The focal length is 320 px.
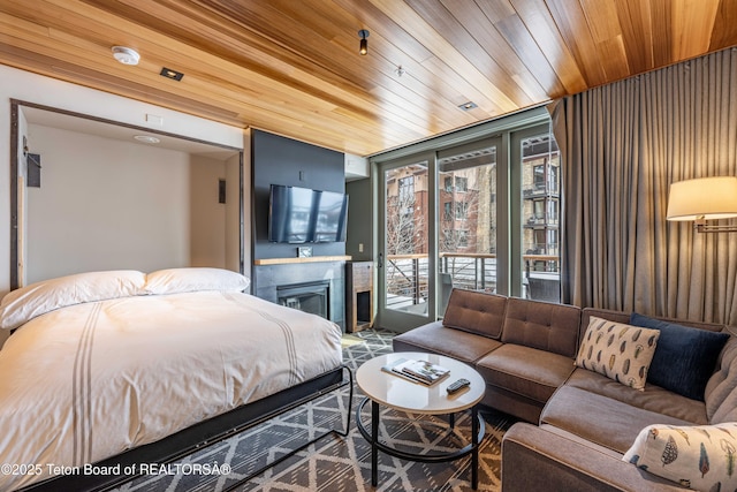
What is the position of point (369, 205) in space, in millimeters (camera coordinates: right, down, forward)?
(9, -616, 4824)

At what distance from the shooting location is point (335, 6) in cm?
168

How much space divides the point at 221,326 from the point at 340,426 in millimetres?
1131

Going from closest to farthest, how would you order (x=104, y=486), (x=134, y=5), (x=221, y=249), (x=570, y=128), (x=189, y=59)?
(x=104, y=486), (x=134, y=5), (x=189, y=59), (x=570, y=128), (x=221, y=249)

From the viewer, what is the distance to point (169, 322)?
192 centimetres

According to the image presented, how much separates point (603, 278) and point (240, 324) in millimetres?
2795

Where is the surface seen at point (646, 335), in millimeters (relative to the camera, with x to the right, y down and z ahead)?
(1706, 551, 1938)

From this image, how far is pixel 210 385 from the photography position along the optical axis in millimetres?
1543

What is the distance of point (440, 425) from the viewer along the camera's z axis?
7.48ft

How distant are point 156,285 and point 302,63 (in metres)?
2.20

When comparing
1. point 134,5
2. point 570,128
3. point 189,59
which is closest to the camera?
point 134,5

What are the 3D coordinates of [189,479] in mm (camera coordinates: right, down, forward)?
(-998, 1303, 1760)

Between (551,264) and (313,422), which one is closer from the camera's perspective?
(313,422)

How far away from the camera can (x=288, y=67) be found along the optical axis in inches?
90.4

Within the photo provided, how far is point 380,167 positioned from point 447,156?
1.15m

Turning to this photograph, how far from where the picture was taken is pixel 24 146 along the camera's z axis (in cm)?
255

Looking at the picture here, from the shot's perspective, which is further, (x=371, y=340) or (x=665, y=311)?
(x=371, y=340)

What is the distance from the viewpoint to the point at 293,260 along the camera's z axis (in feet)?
12.6

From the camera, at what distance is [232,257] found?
3.68 m

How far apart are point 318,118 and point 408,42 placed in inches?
57.3

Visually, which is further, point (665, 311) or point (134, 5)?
point (665, 311)

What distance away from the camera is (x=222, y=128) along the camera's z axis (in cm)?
341

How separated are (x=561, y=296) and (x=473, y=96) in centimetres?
194
